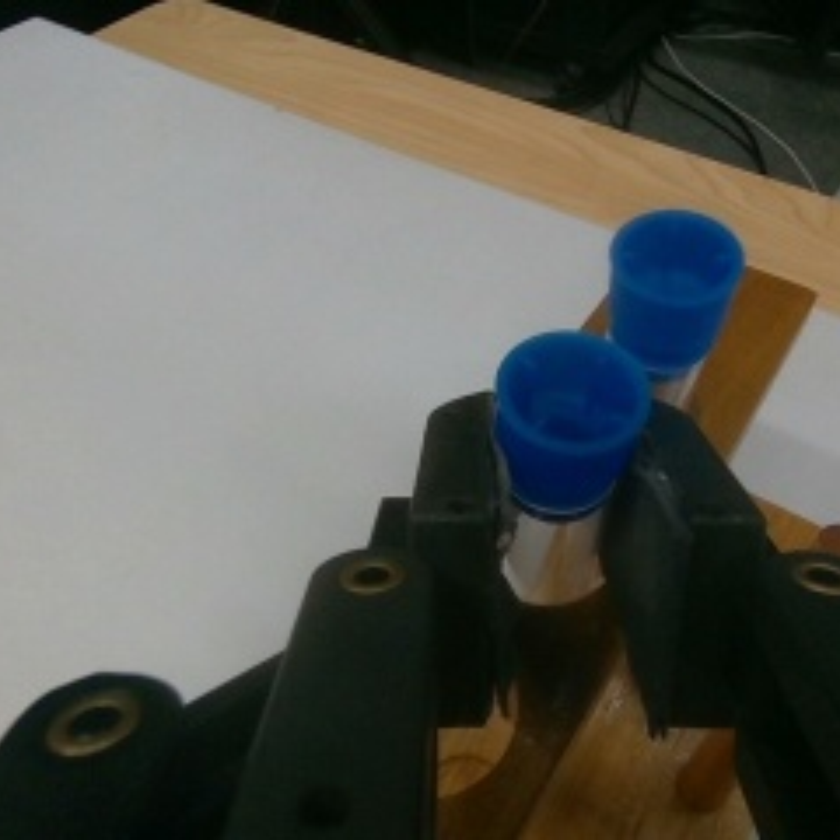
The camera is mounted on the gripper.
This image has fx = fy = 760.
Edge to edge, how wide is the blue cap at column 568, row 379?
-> 1.5 cm
